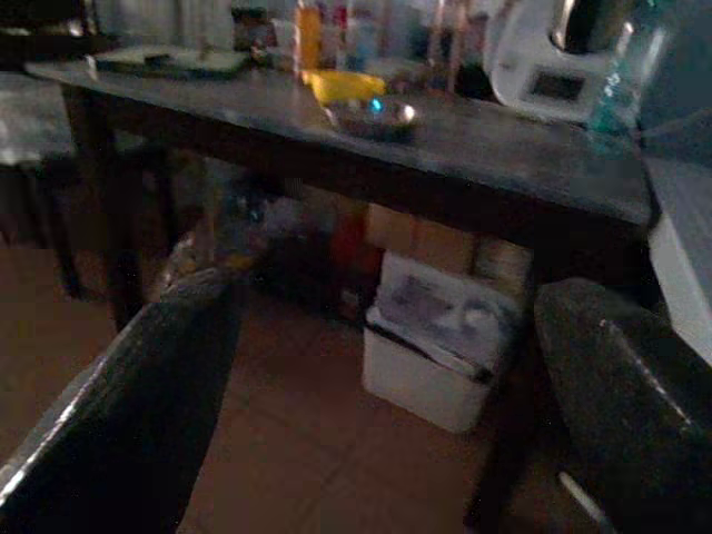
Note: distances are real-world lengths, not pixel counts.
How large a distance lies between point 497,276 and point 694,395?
3.621ft

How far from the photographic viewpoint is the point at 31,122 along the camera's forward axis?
3.791 ft

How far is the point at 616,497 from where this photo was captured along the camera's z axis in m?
0.071

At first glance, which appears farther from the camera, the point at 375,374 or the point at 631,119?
the point at 375,374

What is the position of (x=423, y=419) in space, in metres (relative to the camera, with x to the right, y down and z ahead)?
(0.163, 0.390, 1.100)

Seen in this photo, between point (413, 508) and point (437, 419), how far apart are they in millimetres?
228

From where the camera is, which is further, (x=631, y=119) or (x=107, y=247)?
(x=107, y=247)

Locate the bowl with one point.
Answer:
(374, 119)

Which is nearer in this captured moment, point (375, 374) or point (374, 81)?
point (374, 81)

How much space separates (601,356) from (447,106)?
2.975 feet

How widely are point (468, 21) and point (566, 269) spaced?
2.330ft

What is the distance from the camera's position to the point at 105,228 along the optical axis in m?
1.046

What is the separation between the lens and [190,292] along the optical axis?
0.080 meters

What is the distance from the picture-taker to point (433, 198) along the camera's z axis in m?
0.600

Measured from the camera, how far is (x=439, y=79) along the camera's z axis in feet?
3.437

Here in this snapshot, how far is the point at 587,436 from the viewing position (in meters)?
0.079

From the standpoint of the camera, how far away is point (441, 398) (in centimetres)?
103.5

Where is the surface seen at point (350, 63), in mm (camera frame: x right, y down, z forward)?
(-13, -473, 1089)
